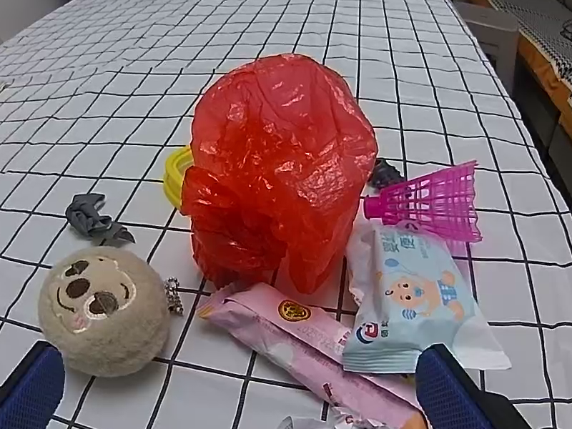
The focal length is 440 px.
**Question:** Which way across the photo must the round plush toy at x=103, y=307 be dragged so that it reaches the red plastic bag at x=282, y=136? Choose right or left.
(A) left (B) right
**Answer:** B

**Question:** Seen from the wrist camera, is moving the grey scrap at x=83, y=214 toward the red plastic bag at x=282, y=136 a move to the right or to the left?
(A) left (B) right
**Answer:** B

**Question:** To bring the grey scrap over to the round plush toy, does the robot need to move it down or up in the image?
(A) up (B) down
**Answer:** B

**Question:** If the gripper picked up the grey scrap, would it bring it closer to the camera or farther from the camera to place it at the red plastic bag at x=282, y=136?
(A) closer (B) farther
**Answer:** A

**Question:** Does sliding the round plush toy across to the grey scrap bring it closer to the camera or take it farther from the camera?
(A) farther (B) closer
**Answer:** A

**Question:** with the red plastic bag at x=282, y=136 as reference, is the grey scrap up or down in the image
(A) down (B) up
**Answer:** A

